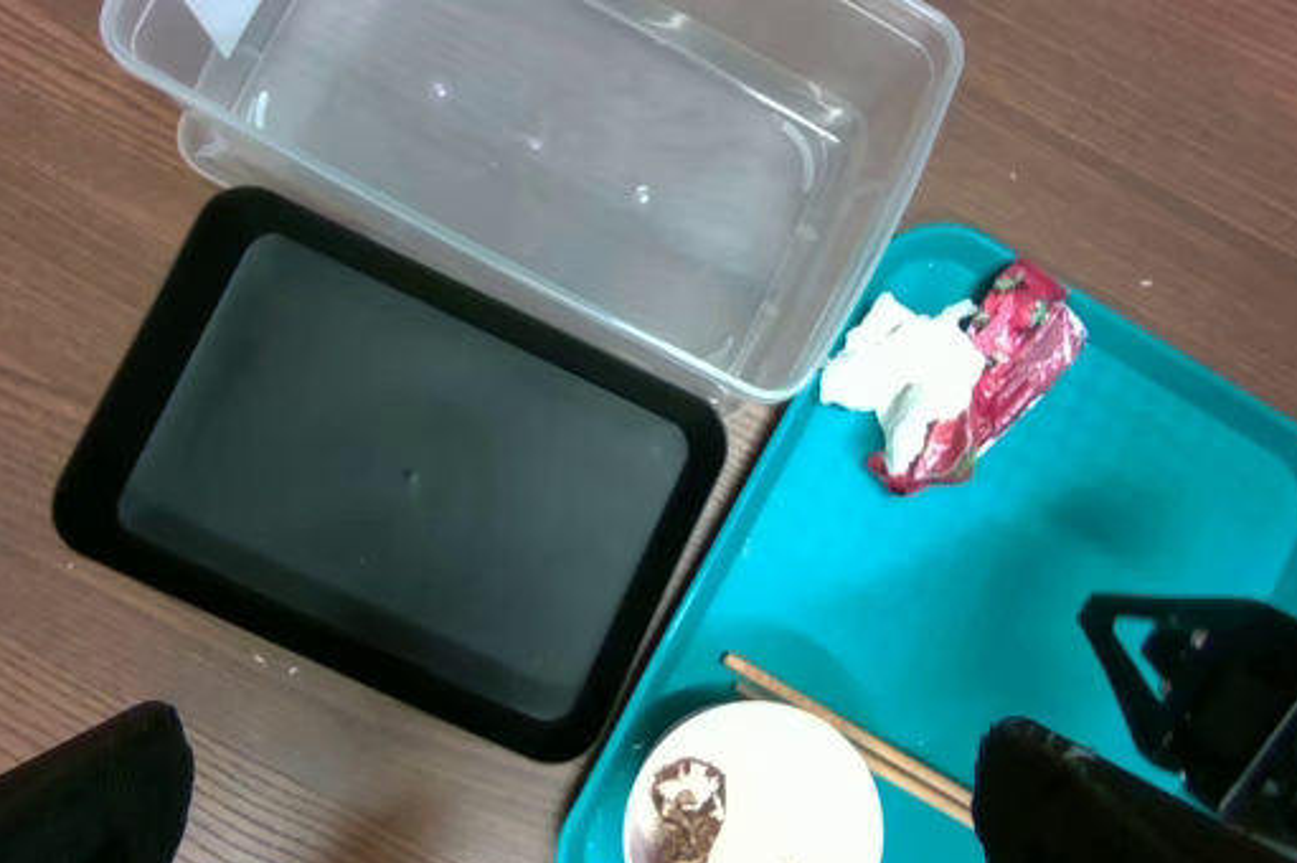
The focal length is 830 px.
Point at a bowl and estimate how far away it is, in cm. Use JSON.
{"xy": [800, 788], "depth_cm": 39.9}
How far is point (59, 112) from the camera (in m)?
0.411
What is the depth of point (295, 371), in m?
0.412
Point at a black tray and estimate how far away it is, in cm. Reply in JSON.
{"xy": [389, 473], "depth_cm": 41.3}
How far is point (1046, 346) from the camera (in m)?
0.421
